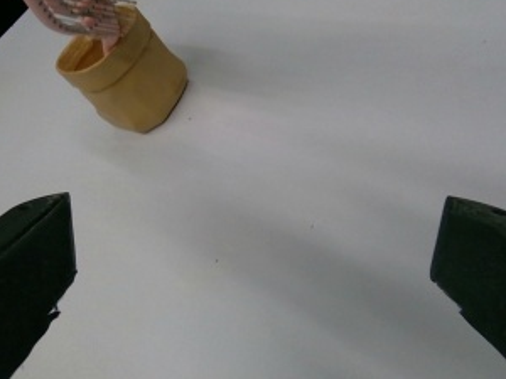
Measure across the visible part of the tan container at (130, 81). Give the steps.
Actual span ~ 7.3 cm
Edge pixels: (91, 102), (162, 42)
Span in the image = sqrt((162 - 91)**2 + (102 - 42)**2) = 93 px
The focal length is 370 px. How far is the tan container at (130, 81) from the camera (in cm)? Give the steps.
Distance = focal length * actual span / span in the image = 370 * 7.3 / 93 = 29.0 cm
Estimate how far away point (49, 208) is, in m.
0.08
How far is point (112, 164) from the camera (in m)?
0.31
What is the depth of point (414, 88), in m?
0.23
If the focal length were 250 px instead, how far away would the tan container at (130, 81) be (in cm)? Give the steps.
Distance = focal length * actual span / span in the image = 250 * 7.3 / 93 = 19.6 cm
